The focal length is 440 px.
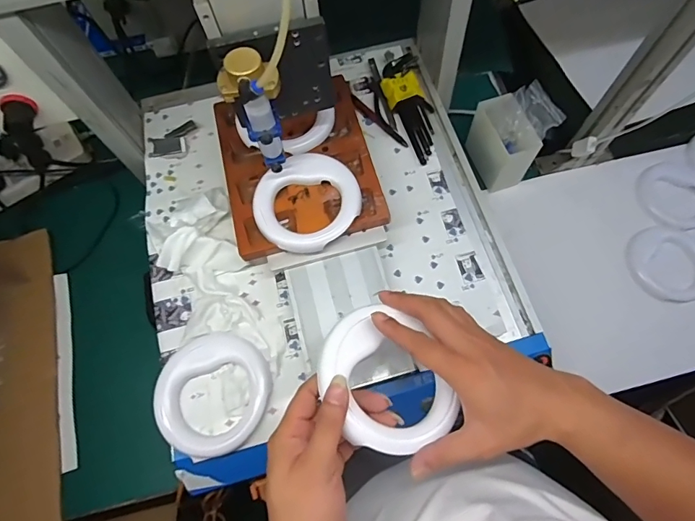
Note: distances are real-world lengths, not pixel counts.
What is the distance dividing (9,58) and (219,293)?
0.337 meters

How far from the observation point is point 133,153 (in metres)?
0.631

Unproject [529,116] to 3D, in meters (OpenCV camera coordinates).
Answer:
(0.294, -0.232, 0.676)

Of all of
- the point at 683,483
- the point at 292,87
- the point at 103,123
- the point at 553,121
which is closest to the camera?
the point at 683,483

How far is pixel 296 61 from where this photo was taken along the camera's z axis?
0.431 meters

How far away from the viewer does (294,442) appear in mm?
356

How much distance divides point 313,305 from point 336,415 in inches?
7.99

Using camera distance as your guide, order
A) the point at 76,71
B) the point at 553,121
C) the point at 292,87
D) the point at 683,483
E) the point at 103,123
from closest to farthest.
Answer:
the point at 683,483 → the point at 292,87 → the point at 76,71 → the point at 103,123 → the point at 553,121

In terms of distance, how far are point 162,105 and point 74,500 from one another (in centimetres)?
60.4

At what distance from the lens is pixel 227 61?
38.8 centimetres

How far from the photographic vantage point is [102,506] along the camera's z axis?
674 mm

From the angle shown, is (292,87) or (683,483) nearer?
(683,483)

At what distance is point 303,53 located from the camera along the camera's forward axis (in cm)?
42.3

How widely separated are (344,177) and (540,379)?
32.0 centimetres

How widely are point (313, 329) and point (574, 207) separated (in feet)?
1.796

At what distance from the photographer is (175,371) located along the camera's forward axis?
53.6 centimetres

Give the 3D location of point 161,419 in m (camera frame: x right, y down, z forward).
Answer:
(-0.212, 0.180, 0.523)

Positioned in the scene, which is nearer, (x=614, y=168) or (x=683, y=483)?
(x=683, y=483)

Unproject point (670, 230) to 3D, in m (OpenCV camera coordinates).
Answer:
(0.564, -0.053, 0.738)

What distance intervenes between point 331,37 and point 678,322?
795 millimetres

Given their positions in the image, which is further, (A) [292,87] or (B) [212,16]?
(A) [292,87]

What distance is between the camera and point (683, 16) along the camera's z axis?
1.610 ft

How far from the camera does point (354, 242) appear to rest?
21.91 inches
